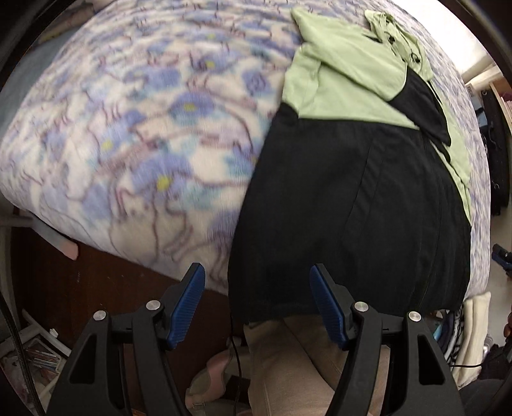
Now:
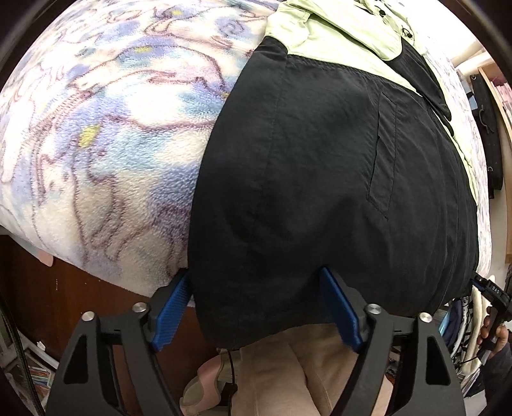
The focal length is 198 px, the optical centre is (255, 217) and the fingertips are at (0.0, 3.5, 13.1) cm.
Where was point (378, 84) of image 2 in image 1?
[372, 131]
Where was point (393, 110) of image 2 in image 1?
[382, 154]
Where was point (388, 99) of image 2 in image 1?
[379, 144]
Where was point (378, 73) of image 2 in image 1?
[375, 118]
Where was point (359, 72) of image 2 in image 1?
[355, 123]
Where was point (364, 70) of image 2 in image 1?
[361, 119]
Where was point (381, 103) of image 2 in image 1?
[371, 149]
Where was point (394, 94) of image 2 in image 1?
[386, 137]
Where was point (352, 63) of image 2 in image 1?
[351, 114]
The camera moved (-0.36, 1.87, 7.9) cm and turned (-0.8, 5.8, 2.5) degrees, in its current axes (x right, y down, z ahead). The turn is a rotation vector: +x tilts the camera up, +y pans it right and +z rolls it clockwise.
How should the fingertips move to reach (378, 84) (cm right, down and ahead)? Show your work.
In image 1: (372, 131)
Lens distortion: too large to triangulate
Estimated depth ~ 14.0 cm
Right of the camera ~ 12.7 cm
Down from the camera ~ -13.7 cm
Offset = (right, down, depth) - fingertips = (12.7, -13.7, 14.0) - (0.0, 3.5, 13.1) = (12.7, -17.2, 0.9) cm
Between the fingers? no
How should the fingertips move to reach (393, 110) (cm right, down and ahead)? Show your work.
In image 1: (382, 154)
Lens distortion: too large to triangulate
Estimated depth ~ 13.8 cm
Right of the camera ~ 13.8 cm
Down from the camera ~ -10.6 cm
Offset = (right, down, depth) - fingertips = (13.8, -10.6, 13.8) - (0.0, 3.5, 13.1) = (13.8, -14.1, 0.7) cm
Between the fingers? no
